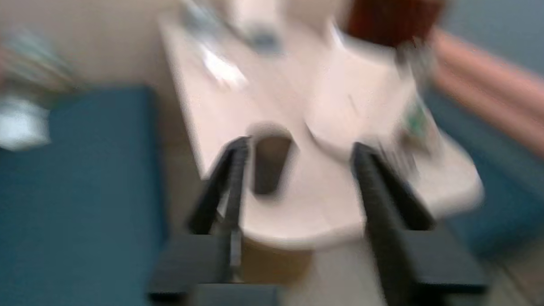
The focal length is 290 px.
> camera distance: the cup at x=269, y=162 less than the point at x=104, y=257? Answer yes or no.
Yes.
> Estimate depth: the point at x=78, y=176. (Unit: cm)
89.5
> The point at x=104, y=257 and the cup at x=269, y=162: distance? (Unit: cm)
52.5
